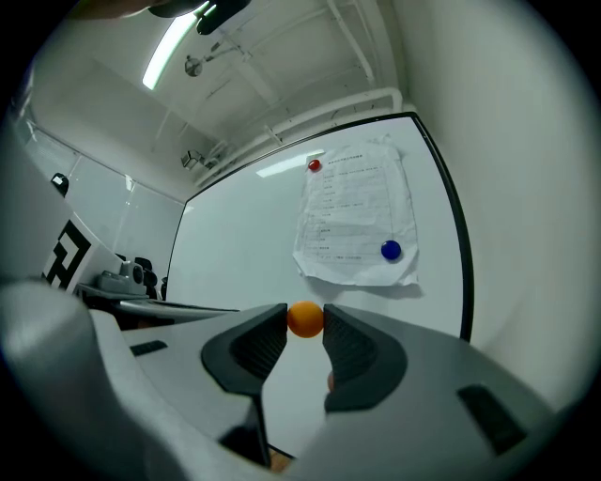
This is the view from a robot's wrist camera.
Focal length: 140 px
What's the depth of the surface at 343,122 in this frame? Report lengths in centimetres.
116

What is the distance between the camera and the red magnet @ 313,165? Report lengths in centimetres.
31

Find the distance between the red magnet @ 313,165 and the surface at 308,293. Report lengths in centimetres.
27

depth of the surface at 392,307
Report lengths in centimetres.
18

